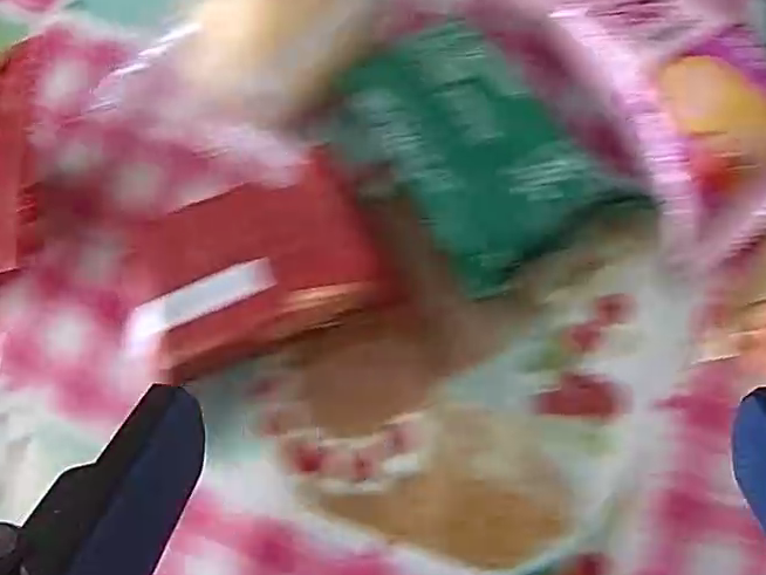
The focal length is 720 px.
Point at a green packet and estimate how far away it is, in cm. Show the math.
Location: (437, 109)
Endpoints: (416, 208), (537, 98)
Size in the image = √((537 - 416)² + (208 - 98)²) = 164 px
Real size ≈ 4.4 cm
Distance = focal length × real size / size in the image = 720 × 4.4 / 164 = 19.3 cm
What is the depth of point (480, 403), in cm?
18.3
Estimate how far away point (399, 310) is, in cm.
19.4
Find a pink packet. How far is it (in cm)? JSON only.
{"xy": [723, 130], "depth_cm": 18.0}
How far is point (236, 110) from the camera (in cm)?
18.2
